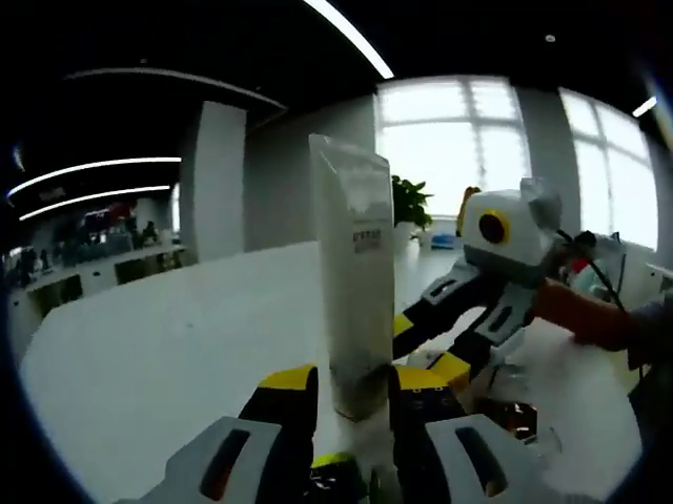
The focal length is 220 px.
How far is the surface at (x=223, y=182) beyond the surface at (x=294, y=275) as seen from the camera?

About 1.63 m.

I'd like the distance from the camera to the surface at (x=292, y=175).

About 2.81 m.

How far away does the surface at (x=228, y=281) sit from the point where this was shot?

About 0.52 m.

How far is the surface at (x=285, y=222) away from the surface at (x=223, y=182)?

About 1.07 m.

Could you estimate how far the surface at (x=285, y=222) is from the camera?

About 3.01 m.

